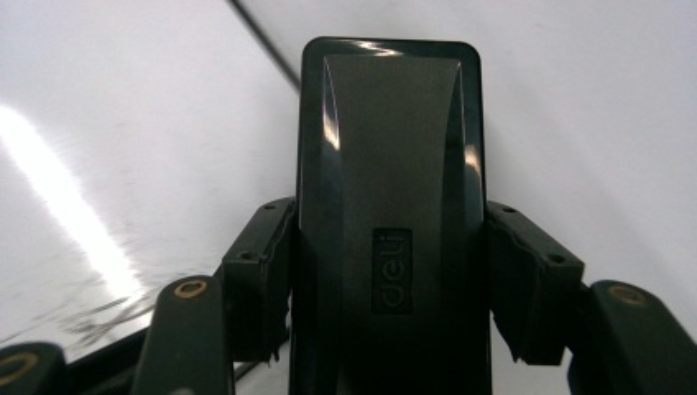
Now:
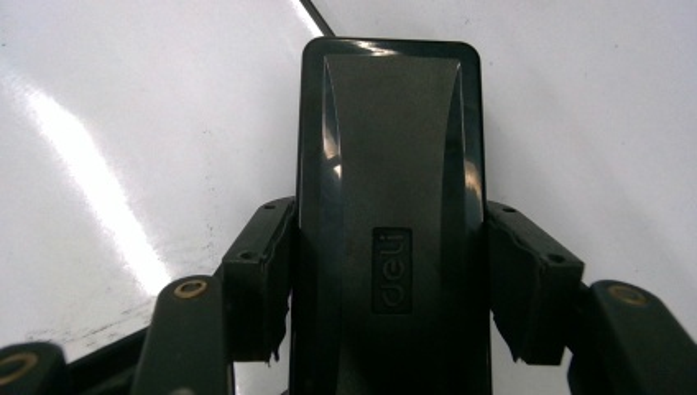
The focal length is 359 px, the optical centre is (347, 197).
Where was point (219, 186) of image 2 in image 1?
[140, 181]
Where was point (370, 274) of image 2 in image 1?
moved
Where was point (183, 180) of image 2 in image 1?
[100, 176]
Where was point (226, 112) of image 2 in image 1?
[144, 104]
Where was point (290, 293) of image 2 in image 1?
on the gripper
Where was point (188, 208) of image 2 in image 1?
[107, 205]
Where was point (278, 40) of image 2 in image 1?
[198, 28]
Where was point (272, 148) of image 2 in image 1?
[195, 140]
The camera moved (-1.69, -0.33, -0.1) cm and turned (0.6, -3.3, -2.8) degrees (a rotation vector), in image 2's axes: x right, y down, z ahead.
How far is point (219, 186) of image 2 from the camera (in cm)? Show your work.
In image 1: (140, 181)
Lens distortion: small
Without the rotation = (140, 181) rotated by (-0.6, 3.3, 2.8) degrees = (168, 176)
Disparity in x = 168 − 219 = -51 px
Pixels from centre = 168 − 347 = -179 px
Depth = (focal length × move right − pixels from centre × move ahead) ÷ disparity = (359 × (-1.69) − (-179) × (-0.1)) ÷ (-51) = (-606.71 − 17.9) ÷ (-51) = -624.61 ÷ (-51) = 12.2 cm
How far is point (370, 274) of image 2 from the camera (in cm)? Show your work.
In image 1: it moved, so can't triangulate
Depth ≈ 7.5 cm
